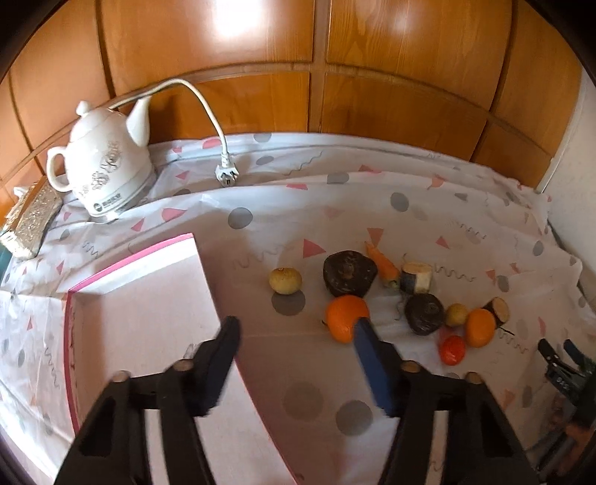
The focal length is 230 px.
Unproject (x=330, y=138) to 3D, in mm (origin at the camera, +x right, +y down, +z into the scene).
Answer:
(60, -210, 355)

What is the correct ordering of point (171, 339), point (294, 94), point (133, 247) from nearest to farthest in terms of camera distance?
point (171, 339), point (133, 247), point (294, 94)

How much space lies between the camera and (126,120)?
22.3cm

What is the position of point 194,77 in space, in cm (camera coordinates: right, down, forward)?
(-16.7, -29.9, 25.8)

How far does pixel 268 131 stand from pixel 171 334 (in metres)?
0.350

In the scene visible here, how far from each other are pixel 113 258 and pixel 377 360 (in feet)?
0.975

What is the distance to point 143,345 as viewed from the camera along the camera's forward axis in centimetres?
16.8

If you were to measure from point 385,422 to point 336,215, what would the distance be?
23.1 cm

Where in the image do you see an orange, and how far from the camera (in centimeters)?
[345,317], 16.6 centimeters

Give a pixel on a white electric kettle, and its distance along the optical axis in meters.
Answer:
[108, 172], 0.223 meters

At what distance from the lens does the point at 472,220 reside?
0.292 metres

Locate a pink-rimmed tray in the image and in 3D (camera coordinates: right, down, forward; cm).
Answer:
[149,299], at (-14.9, 4.0, 19.7)

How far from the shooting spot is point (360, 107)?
323mm

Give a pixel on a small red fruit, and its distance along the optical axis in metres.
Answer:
(452, 350), 0.161 metres

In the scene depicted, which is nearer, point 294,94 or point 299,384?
point 299,384

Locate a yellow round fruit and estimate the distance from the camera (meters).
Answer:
[285,281], 0.198 meters

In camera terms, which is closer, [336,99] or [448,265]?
[448,265]

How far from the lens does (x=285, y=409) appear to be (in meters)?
0.149

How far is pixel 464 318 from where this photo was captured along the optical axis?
180mm

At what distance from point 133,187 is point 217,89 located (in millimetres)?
208

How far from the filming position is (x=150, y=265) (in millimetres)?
209

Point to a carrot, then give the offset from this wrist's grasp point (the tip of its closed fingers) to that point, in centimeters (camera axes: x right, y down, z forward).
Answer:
(382, 263), offset (8.8, -3.1, 9.1)

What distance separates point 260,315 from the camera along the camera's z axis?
7.70 inches
